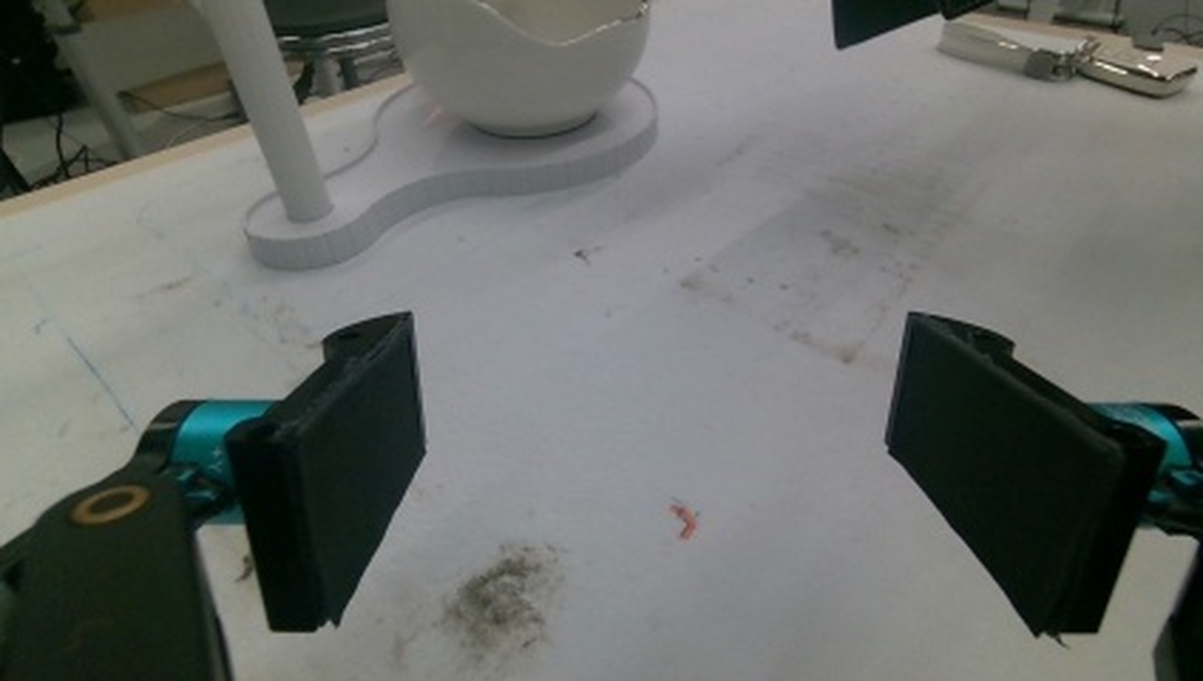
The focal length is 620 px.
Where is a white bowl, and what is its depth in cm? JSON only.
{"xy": [520, 63], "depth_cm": 28.4}
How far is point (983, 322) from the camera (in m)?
0.236
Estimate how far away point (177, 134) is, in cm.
187.2
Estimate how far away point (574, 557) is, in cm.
16.7
